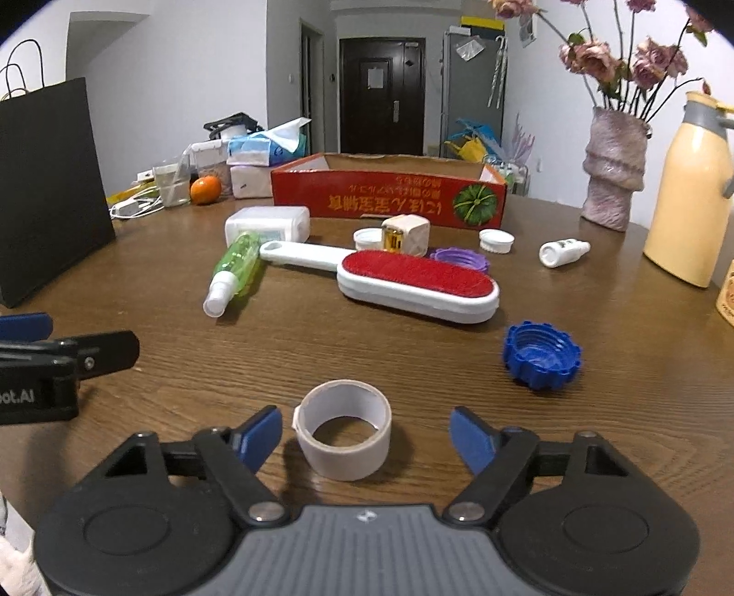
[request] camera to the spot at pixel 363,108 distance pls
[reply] Approximately 393.8 cm.
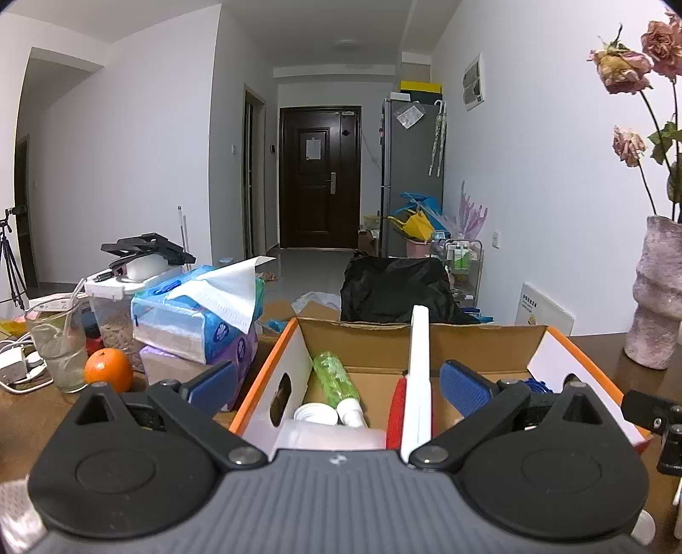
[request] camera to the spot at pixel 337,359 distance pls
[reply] Approximately 35.4 cm.
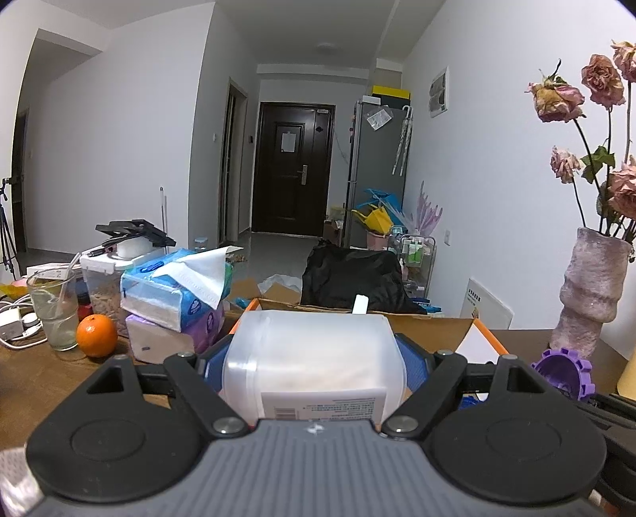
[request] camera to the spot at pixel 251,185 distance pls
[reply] Approximately 433.4 cm.
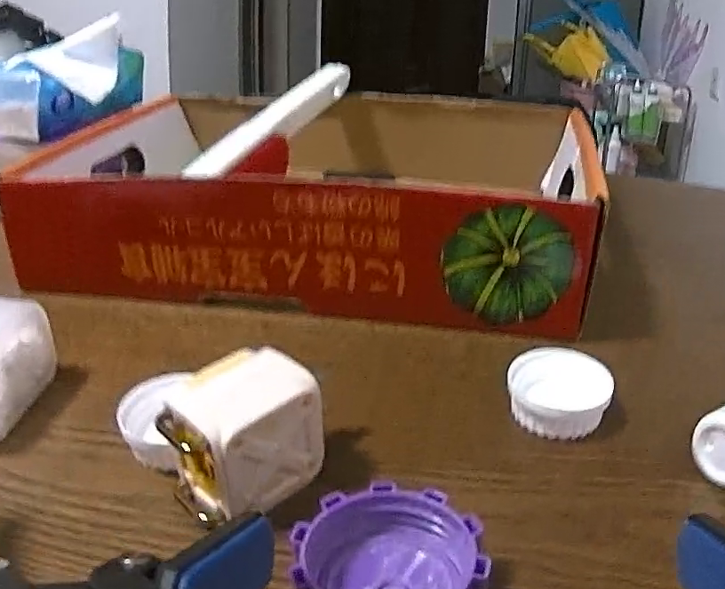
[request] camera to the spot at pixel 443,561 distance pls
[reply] Approximately 16.4 cm.
